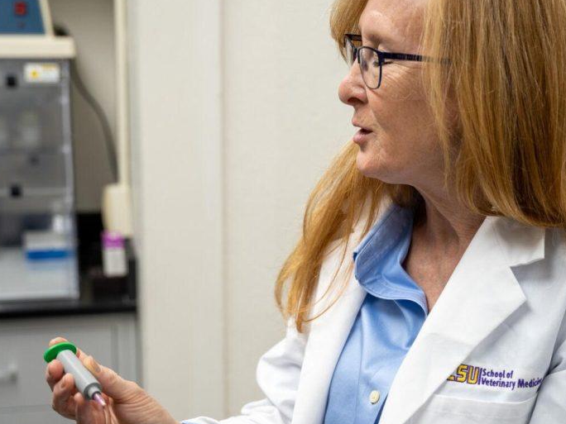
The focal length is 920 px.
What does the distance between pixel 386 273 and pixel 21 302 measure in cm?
139

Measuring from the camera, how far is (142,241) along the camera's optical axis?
216 centimetres

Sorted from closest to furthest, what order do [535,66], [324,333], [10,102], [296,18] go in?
1. [535,66]
2. [324,333]
3. [296,18]
4. [10,102]

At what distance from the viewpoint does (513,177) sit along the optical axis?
102 cm

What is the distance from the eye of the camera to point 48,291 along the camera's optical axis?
7.82ft

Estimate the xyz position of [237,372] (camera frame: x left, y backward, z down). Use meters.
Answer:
(0.11, -2.17, 0.38)

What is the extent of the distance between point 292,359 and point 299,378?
3 centimetres

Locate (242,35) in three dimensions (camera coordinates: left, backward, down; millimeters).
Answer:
(88, -2049, -388)

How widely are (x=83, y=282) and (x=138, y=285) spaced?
0.99ft

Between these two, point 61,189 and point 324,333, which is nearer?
point 324,333

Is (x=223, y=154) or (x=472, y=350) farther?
(x=223, y=154)

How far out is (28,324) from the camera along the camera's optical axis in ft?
7.54

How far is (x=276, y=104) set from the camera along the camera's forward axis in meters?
2.07

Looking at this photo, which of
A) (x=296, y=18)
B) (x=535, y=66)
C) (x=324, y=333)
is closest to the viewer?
(x=535, y=66)

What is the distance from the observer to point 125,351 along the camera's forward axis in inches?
91.9

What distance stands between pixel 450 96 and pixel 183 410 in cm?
140

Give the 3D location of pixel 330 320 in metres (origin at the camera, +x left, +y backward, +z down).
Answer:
(-0.06, -1.19, 0.14)

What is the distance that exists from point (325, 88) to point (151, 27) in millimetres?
407

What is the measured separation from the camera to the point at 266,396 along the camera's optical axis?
50.2 inches

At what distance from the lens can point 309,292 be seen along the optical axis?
125 centimetres

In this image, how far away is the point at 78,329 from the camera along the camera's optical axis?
7.61 ft

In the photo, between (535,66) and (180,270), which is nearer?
(535,66)

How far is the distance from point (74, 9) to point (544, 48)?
2.23m
